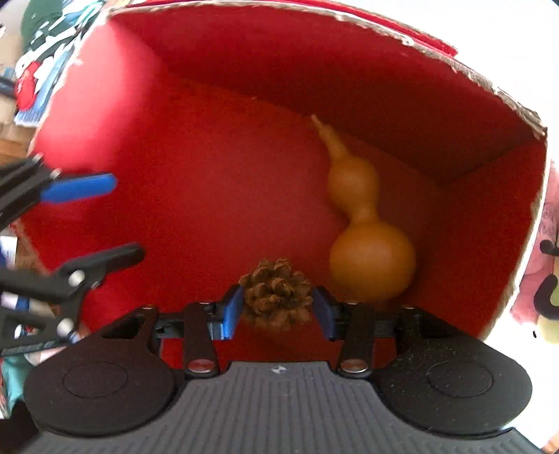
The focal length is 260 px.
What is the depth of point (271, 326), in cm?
13.8
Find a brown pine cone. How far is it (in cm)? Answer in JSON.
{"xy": [276, 297], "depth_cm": 14.2}
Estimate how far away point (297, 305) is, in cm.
14.3
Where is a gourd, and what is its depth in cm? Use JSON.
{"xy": [370, 258], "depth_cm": 15.0}
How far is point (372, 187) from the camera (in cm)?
16.6
